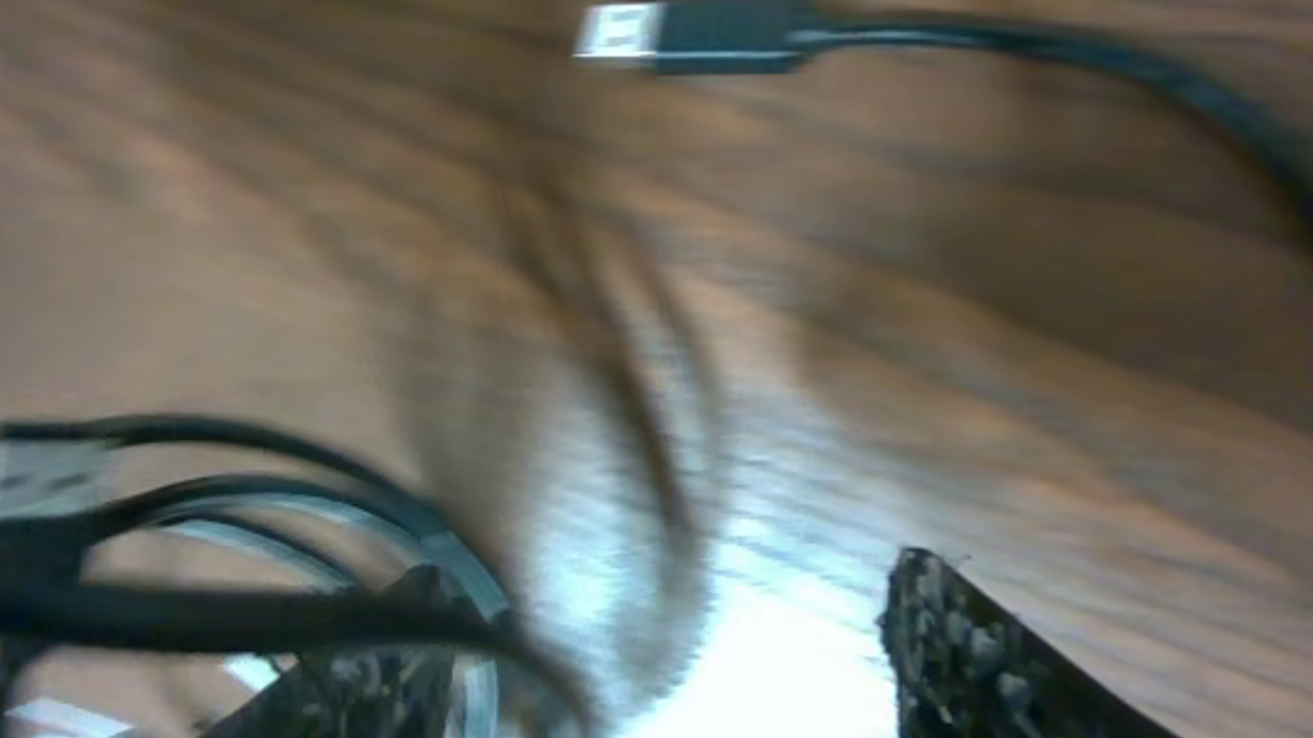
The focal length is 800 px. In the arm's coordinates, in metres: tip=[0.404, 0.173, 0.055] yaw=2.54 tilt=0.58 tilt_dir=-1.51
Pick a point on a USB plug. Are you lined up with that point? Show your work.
USB plug: pixel (714, 30)
Where the gripper would land: (772, 545)
Error right in the image: about -0.010 m
Error up in the image: about 0.098 m
Image right, in the arm's axes = (cos(yaw), sin(yaw)) = (cos(2.54), sin(2.54)) = (-0.824, 0.566)
Image up, in the arm's axes = (-sin(yaw), cos(yaw)) = (-0.566, -0.824)
Move = error right * image right + error up * image up = -0.010 * (-0.824, 0.566) + 0.098 * (-0.566, -0.824) = (-0.047, -0.086) m
Goal = tip + move = (0.404, 0.173) + (-0.047, -0.086) = (0.357, 0.087) m
Length of the move = sqrt((-0.047)^2 + (-0.086)^2) = 0.098 m
Lined up (within 0.02 m)? 0.098 >= 0.02, so no
